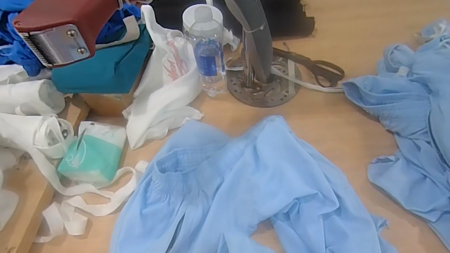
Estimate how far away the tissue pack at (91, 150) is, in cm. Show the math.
Endpoints: (99, 122), (82, 183)
Real size ≈ 12.6 cm
Apparent size = √((99 - 82)² + (183 - 122)²) = 63 px
Focal length ≈ 240 px
Distance from the camera = focal length × real size / apparent size = 240 × 12.6 / 63 = 48.0 cm
